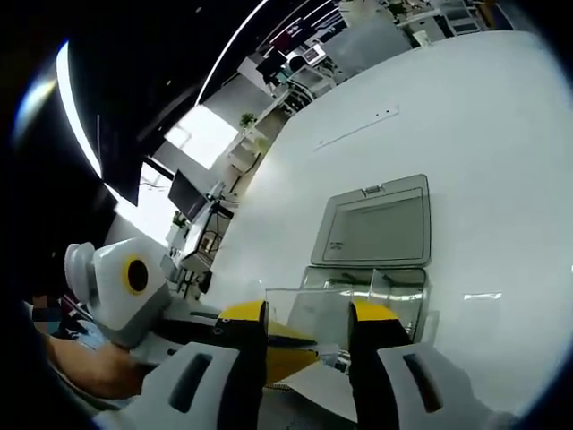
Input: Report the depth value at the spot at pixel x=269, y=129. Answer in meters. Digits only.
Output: 3.57
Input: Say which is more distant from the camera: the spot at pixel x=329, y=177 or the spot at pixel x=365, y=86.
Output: spot at pixel x=365, y=86
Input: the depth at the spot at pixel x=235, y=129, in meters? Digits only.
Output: 4.61
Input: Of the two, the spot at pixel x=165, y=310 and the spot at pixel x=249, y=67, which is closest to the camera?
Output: spot at pixel x=165, y=310
